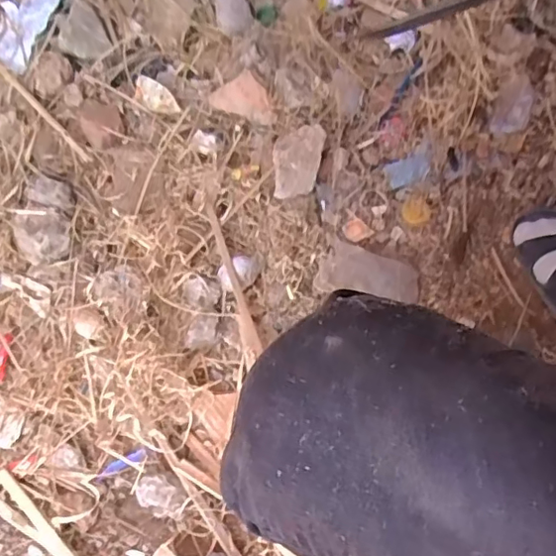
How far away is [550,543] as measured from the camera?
27.8 cm

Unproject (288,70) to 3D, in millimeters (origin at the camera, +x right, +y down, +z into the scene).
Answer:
(18, -284, 835)

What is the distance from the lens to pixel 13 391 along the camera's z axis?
0.738m

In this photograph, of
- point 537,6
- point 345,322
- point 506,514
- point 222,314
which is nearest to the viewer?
point 506,514

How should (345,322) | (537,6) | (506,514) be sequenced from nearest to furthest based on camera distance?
(506,514)
(345,322)
(537,6)

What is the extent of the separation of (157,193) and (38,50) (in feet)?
0.975

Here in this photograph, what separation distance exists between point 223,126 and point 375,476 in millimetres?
654

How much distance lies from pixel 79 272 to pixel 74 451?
0.237m

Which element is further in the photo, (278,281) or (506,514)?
(278,281)

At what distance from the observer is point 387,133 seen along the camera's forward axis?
831 mm

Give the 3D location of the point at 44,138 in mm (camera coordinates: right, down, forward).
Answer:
(-332, -194, 864)

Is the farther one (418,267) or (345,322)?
(418,267)

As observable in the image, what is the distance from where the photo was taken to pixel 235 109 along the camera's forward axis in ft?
2.751

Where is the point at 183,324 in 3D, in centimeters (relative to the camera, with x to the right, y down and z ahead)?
(-12.2, 6.4, 74.9)

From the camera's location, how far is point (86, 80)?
2.897 ft

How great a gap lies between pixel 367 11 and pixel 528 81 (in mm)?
260

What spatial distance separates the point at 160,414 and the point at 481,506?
1.652ft

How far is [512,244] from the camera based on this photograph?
0.785m

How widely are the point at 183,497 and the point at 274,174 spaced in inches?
17.44

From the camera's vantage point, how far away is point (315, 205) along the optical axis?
805 millimetres

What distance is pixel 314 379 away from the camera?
30.8 cm

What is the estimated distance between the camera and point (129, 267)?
0.775 meters

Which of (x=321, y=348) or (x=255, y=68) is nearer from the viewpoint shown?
(x=321, y=348)
